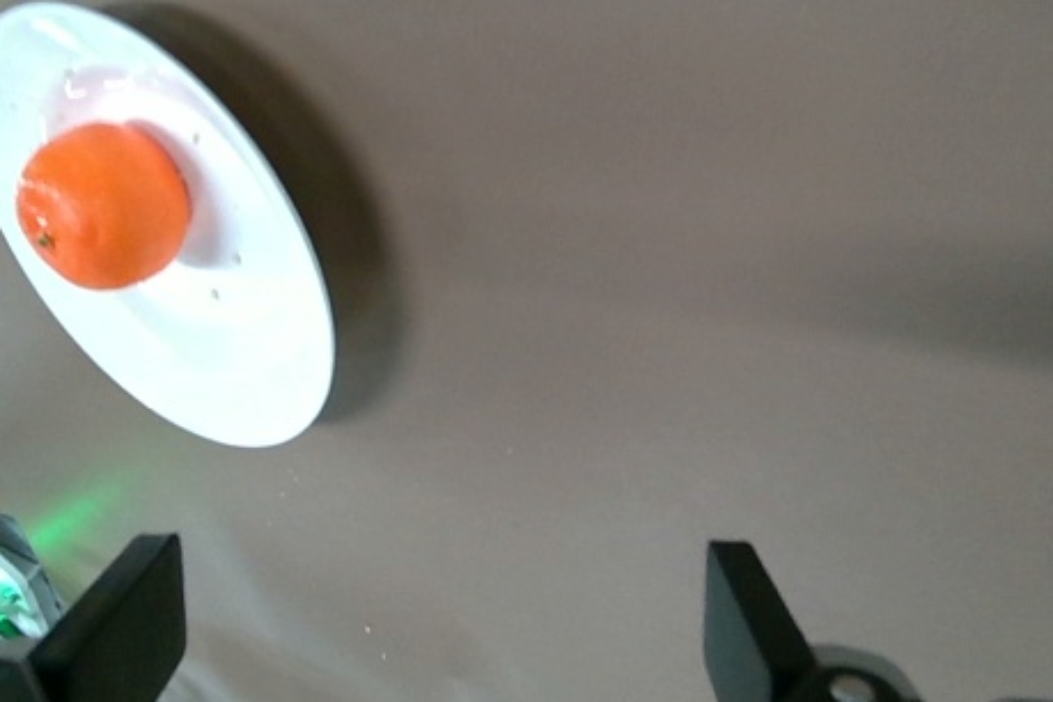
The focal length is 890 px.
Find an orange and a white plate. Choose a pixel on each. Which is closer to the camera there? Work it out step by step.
Orange: at (104, 209), depth ≈ 36.4 cm
White plate: at (221, 342), depth ≈ 43.9 cm
Depths: 36.4 < 43.9
Closer: orange
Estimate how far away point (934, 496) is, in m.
0.283
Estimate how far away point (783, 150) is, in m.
0.254
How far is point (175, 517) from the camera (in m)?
0.592
